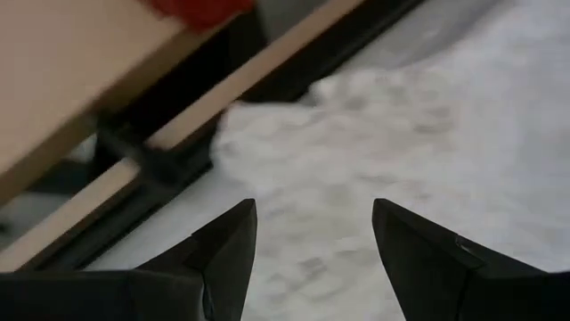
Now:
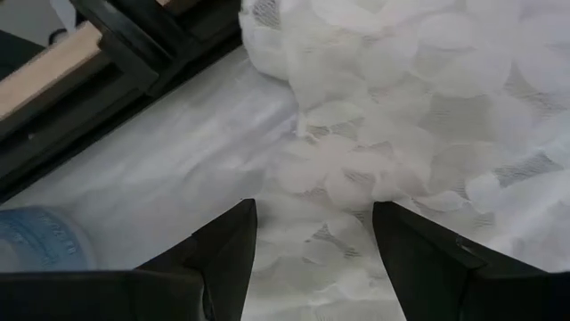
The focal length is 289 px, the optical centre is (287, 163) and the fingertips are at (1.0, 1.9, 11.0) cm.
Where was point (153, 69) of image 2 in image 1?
[164, 187]
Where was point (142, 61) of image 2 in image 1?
[158, 183]
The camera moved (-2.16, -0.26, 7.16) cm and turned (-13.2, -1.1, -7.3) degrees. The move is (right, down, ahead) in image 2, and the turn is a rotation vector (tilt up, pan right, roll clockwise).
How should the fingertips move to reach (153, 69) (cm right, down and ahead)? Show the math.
In image 1: (164, 187)
Lens distortion: small
Corrected for the turn = (164, 187) rotated by (13.2, 1.1, 7.3) degrees = (171, 105)
Shift in y = 105 - 69 = 36 px
Pixels from centre = 105 - 163 = -58 px
Depth = (focal length * move down - pixels from centre * move ahead) / shift = (289 * (-0.26) - (-58) * 7.16) / 36 = (-75.14 - (-415.28)) / 36 = 340.14 / 36 = 9.4 cm
Right of the camera = (x - centre x) * depth / focal length = (153 - 287) * 9.4 / 289 = -4.4 cm
Down from the camera = (y - centre y) * depth / focal length = (69 - 163) * 9.4 / 289 = -3.1 cm
From the fingertips = (right, down, depth) - fingertips = (-4.4, -3.1, 9.4) - (1.0, 1.9, 11.0) = (-5.4, -5.0, -1.6) cm
If I closed now, would that point be between the fingertips? no
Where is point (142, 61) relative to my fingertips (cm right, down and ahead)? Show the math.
In image 1: (158, 183)
Lens distortion: small
Corrected for the turn = (158, 183) rotated by (13.2, 1.1, 7.3) degrees = (165, 100)
Shift in y = 100 - 61 = 39 px
Pixels from centre = 100 - 163 = -63 px
Depth = (focal length * move down - pixels from centre * move ahead) / shift = (289 * (-0.26) - (-63) * 7.16) / 39 = (-75.14 - (-451.08)) / 39 = 375.94 / 39 = 9.6 cm
Right of the camera = (x - centre x) * depth / focal length = (142 - 287) * 9.6 / 289 = -4.8 cm
Down from the camera = (y - centre y) * depth / focal length = (61 - 163) * 9.6 / 289 = -3.4 cm
From the fingertips = (right, down, depth) - fingertips = (-4.8, -3.4, 9.6) - (1.0, 1.9, 11.0) = (-5.8, -5.3, -1.4) cm
If I closed now, would that point be between the fingertips? no
